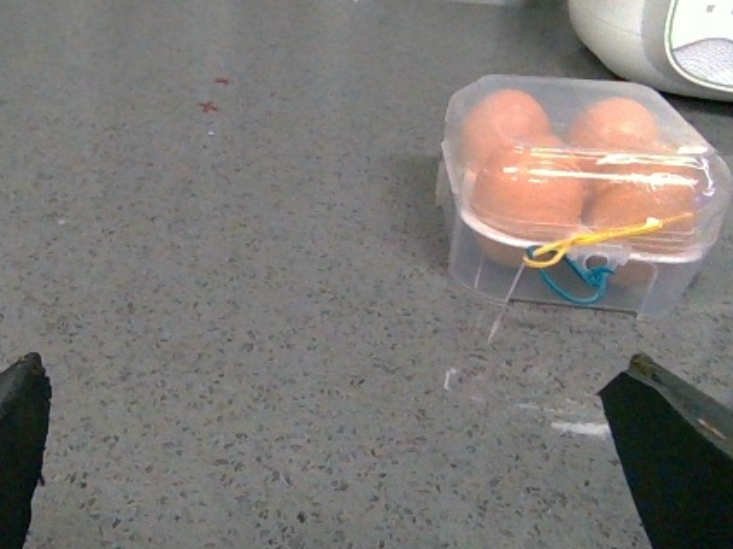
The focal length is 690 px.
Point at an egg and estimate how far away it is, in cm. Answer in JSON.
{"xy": [509, 119], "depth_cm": 29.2}
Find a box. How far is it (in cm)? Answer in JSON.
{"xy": [585, 197], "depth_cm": 25.8}
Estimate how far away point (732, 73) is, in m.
0.45
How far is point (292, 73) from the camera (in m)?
0.50
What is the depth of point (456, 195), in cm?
28.4
